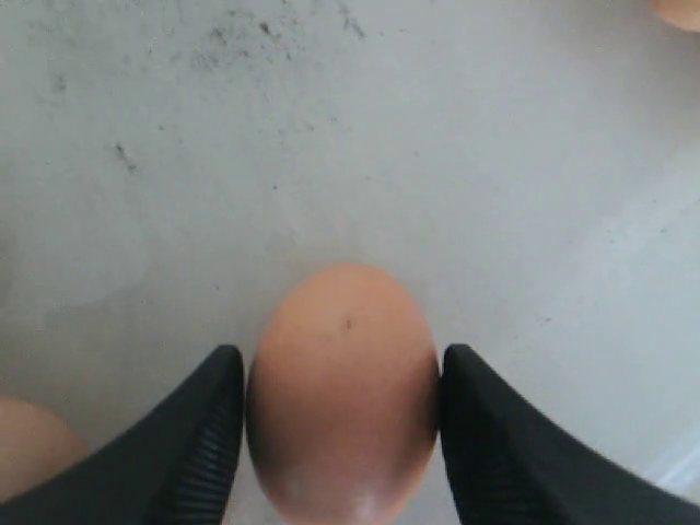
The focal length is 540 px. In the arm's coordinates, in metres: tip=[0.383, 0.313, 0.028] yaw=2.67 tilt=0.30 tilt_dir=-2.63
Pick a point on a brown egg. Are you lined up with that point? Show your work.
Brown egg: pixel (340, 394)
Where the gripper would land: (345, 382)
Error right in the picture ≈ -0.004 m
Error up in the picture ≈ 0.004 m
Picture right, in the arm's axes = (cos(yaw), sin(yaw)) = (cos(2.67), sin(2.67)) = (-0.891, 0.454)
Picture up, in the arm's axes = (-sin(yaw), cos(yaw)) = (-0.454, -0.891)
Move = error right × picture right + error up × picture up = -0.004 × (-0.891, 0.454) + 0.004 × (-0.454, -0.891) = (0.002, -0.005) m
Target = tip + move = (0.383, 0.313) + (0.002, -0.005) = (0.385, 0.308) m
Distance to move = √(0.002² + (-0.005)²) = 0.005 m
Lined up (within 0.02 m)? 0.005 < 0.02, so yes
